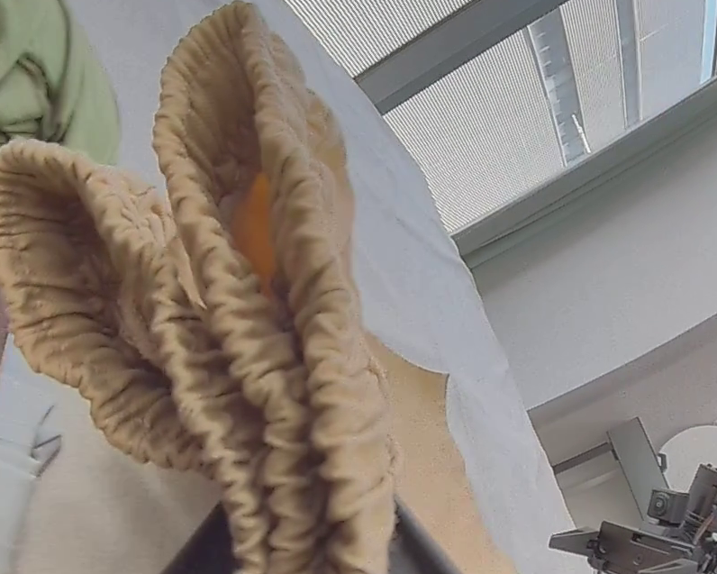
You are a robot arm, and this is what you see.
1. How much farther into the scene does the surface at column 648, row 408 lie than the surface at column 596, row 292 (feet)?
approx. 1 foot
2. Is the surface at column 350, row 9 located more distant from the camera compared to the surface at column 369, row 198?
yes
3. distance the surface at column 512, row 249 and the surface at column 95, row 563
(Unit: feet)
approx. 8 feet
